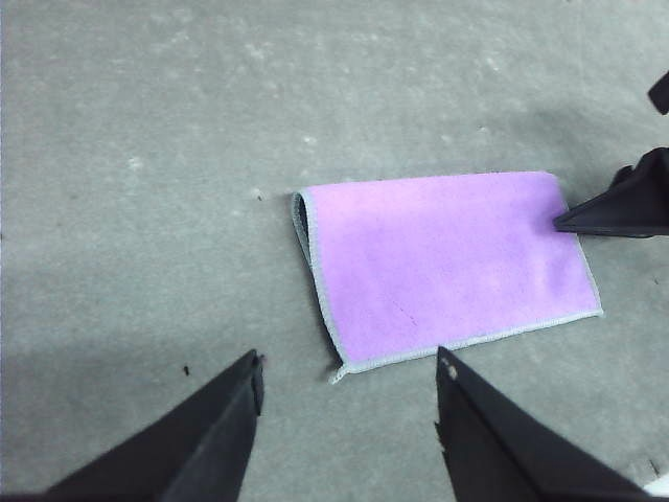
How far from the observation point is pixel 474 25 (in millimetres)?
518

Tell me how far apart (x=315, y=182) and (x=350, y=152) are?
46 millimetres

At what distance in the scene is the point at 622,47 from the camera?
24.15 inches

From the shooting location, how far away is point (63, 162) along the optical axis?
294 millimetres

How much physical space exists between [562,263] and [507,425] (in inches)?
13.50

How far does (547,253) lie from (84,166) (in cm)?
34.8

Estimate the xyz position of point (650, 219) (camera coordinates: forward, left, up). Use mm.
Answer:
(354, -224, 23)

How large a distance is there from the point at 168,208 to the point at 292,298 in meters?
0.10

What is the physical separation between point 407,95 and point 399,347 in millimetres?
237

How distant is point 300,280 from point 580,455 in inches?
9.58

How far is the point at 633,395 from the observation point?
1.187 feet

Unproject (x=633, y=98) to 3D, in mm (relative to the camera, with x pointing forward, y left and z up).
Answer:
(562, -337, 178)

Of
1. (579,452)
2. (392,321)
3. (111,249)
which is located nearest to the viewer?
(579,452)

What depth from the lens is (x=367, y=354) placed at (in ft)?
0.97

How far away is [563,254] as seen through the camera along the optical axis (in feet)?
1.32

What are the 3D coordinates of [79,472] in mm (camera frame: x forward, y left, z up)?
(73, 41, -34)

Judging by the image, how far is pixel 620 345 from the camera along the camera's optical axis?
0.38 meters

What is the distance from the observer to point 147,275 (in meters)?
0.28

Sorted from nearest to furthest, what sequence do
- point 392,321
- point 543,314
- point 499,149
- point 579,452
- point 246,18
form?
point 579,452
point 392,321
point 543,314
point 246,18
point 499,149

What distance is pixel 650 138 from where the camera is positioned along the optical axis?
21.08 inches

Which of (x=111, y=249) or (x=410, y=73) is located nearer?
(x=111, y=249)

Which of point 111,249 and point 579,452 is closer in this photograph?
point 579,452
